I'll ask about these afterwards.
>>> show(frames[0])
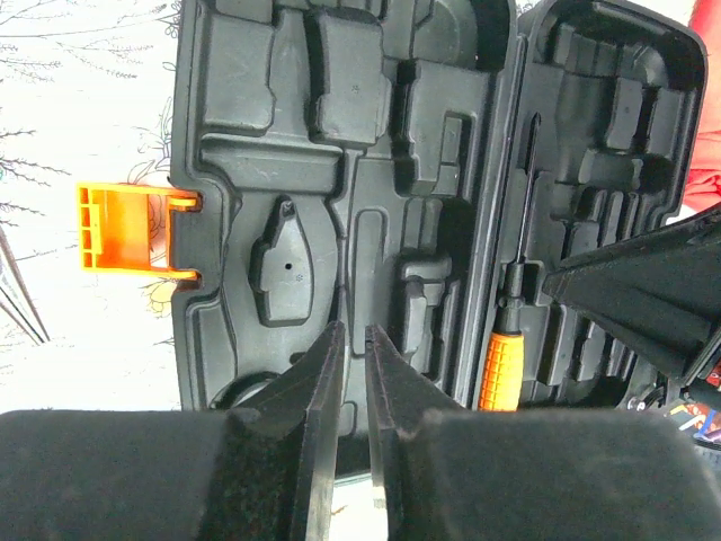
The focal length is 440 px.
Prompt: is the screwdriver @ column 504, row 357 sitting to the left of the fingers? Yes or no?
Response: No.

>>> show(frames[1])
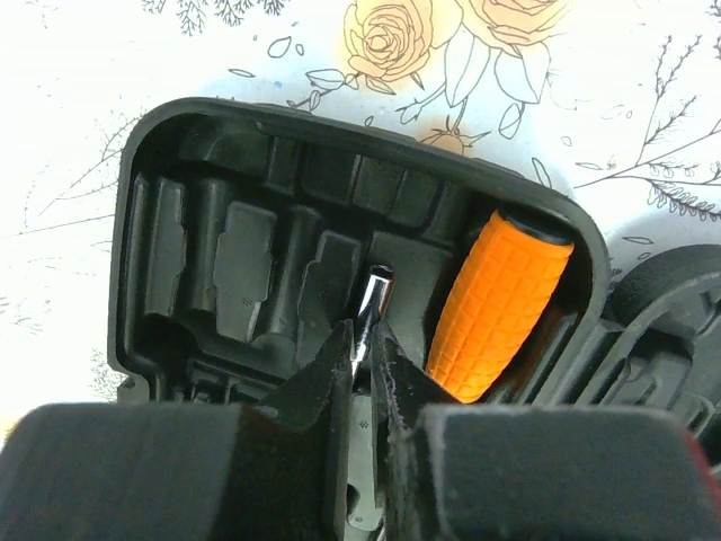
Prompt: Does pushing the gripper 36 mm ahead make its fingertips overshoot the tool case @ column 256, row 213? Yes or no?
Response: Yes.

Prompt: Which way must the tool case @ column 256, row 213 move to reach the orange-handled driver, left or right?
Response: Right.

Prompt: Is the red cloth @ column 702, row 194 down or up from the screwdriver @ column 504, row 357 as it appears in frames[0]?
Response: Up.

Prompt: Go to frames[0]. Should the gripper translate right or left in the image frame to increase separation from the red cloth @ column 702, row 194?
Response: Left.

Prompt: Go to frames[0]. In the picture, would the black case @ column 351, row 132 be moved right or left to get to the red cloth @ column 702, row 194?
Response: Right.

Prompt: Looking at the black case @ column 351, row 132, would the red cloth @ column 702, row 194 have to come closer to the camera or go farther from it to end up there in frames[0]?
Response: Closer.

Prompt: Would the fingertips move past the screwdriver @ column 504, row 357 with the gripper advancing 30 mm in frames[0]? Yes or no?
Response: No.

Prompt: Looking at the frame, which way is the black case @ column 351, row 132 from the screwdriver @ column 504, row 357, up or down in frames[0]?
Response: Up.

